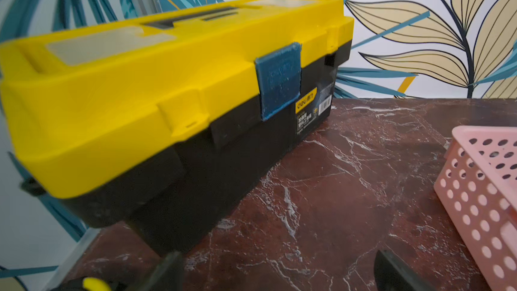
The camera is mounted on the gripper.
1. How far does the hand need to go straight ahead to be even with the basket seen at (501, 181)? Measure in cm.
6.9
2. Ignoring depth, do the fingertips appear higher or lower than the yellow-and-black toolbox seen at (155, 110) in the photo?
lower
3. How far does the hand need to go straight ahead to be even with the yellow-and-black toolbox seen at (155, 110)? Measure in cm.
5.5
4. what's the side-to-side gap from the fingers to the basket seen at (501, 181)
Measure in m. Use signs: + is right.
0.179
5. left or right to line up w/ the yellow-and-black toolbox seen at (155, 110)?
left
